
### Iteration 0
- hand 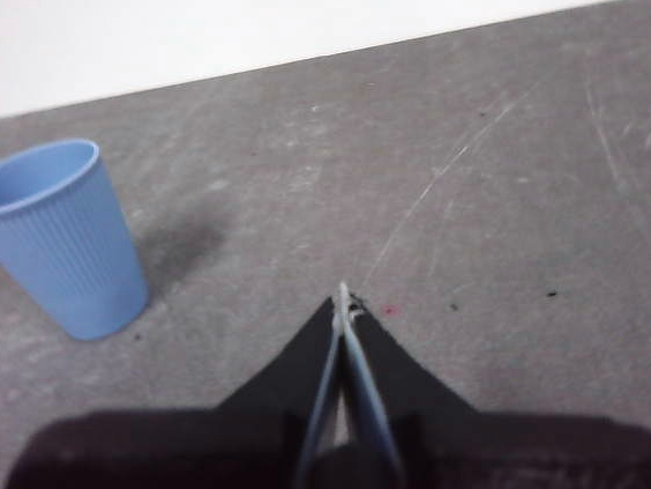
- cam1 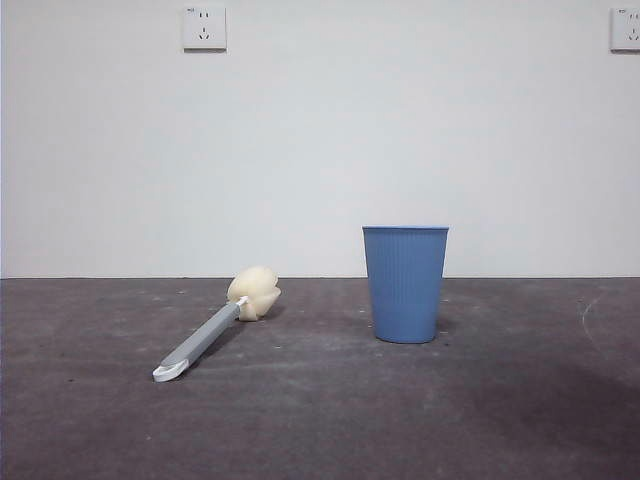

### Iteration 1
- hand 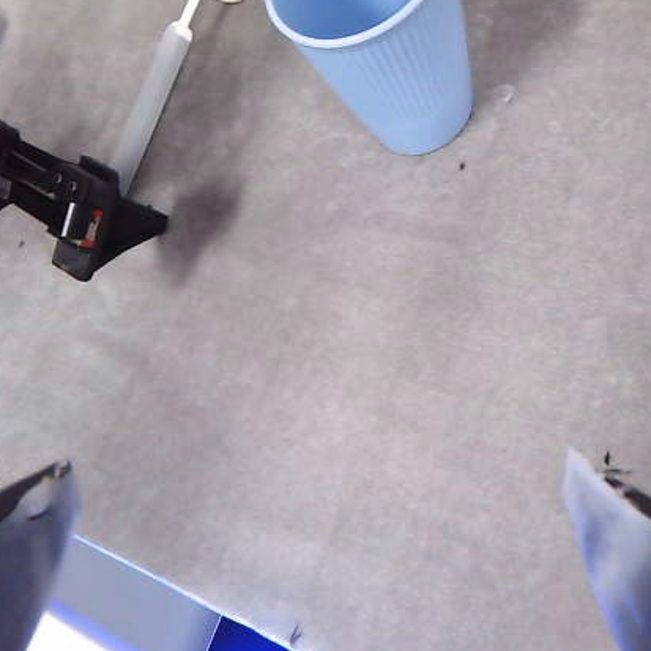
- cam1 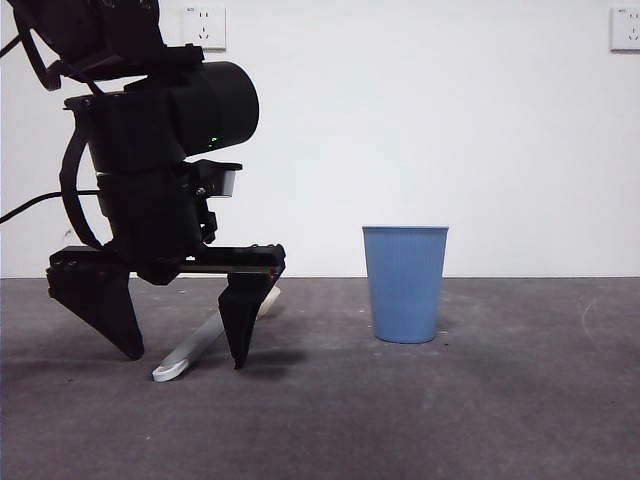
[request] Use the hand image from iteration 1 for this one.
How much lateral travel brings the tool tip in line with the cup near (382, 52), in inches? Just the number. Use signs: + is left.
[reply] -0.9
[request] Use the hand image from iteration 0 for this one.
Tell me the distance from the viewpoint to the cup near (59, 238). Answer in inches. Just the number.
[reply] 11.1
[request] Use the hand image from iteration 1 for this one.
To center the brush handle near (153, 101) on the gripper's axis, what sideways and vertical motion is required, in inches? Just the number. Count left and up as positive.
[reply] 4.4, 2.0
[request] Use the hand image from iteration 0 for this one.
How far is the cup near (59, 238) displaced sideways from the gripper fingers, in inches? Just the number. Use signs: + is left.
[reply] 6.0
